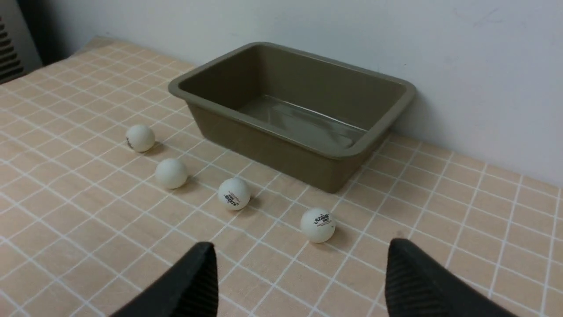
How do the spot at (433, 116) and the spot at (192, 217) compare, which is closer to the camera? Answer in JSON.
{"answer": "spot at (192, 217)"}
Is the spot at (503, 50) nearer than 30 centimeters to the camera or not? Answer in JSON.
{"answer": false}
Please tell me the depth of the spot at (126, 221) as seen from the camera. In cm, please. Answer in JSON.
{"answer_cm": 48.1}
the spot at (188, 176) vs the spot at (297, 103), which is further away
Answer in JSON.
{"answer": "spot at (297, 103)"}
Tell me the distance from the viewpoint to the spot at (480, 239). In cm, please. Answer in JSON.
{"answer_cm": 46.7}
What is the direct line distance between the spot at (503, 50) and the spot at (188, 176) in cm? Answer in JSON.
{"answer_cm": 43.9}
